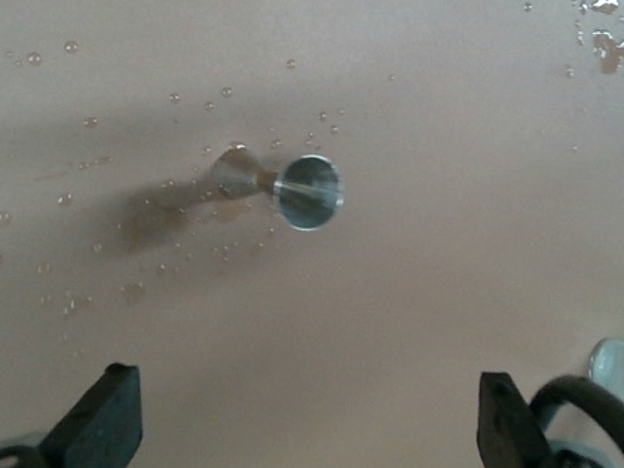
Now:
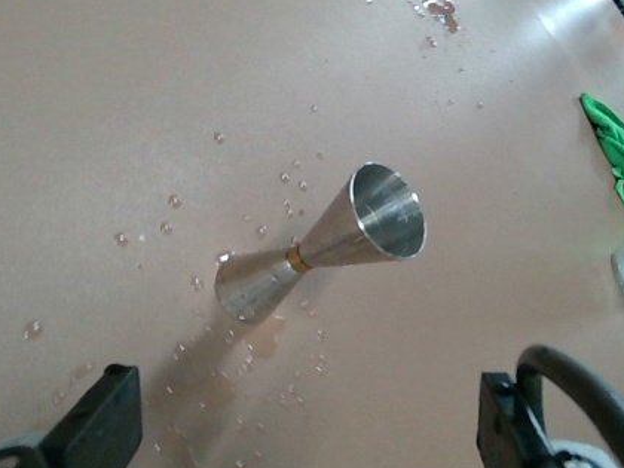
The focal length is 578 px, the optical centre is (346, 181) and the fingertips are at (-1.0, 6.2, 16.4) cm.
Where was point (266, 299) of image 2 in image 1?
[237, 189]
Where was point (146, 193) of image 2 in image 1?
[211, 77]
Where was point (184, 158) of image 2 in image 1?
[254, 66]
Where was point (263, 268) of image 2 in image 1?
[243, 170]
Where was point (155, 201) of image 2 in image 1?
[213, 85]
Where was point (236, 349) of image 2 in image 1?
[204, 205]
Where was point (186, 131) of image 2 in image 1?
[269, 48]
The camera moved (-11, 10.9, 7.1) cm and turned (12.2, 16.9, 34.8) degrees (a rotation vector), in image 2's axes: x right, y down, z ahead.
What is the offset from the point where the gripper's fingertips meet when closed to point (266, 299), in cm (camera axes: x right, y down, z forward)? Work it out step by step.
Match in image 1: (237, 189)
Lens distortion: small
Corrected for the turn = (237, 189) rotated by (-12.2, -16.9, -34.8) degrees = (115, 441)
Shift in x = 115 − 266 = -151 px
Pixels from centre = 115 − 346 = -231 px
Depth = (focal length × move right − pixels from centre × move ahead) / shift = (578 × (-11) − (-231) × 7.1) / (-151) = (-6358 − (-1640.1)) / (-151) = -4717.9 / (-151) = 31.2 cm
Right of the camera = (x − centre x) × depth / focal length = (266 − 346) × 31.2 / 578 = -4.3 cm
Down from the camera = (y − centre y) × depth / focal length = (299 − 181) × 31.2 / 578 = 6.4 cm
From the fingertips = (right, down, depth) − fingertips = (-4.3, 6.4, 31.2) − (-1.0, 6.2, 16.4) = (-3.3, 0.2, 14.8) cm
Would closing now pinch that exact spot? no
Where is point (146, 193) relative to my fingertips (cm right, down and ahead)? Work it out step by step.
Match in image 1: (211, 77)
Lens distortion: small
Corrected for the turn = (211, 77) rotated by (-12.2, -16.9, -34.8) degrees = (19, 352)
Shift in y = 352 − 193 = 159 px
Pixels from centre = 352 − 181 = 171 px
Depth = (focal length × move down − pixels from centre × move ahead) / shift = (578 × 10.9 − 171 × 7.1) / 159 = (6300.2 − 1214.1) / 159 = 5086.1 / 159 = 32.0 cm
Right of the camera = (x − centre x) × depth / focal length = (146 − 346) × 32.0 / 578 = -11.1 cm
Down from the camera = (y − centre y) × depth / focal length = (193 − 181) × 32.0 / 578 = 0.7 cm
From the fingertips = (right, down, depth) − fingertips = (-11.1, 0.7, 32.0) − (-1.0, 6.2, 16.4) = (-10.1, -5.5, 15.6) cm
Would closing now pinch that exact spot? no
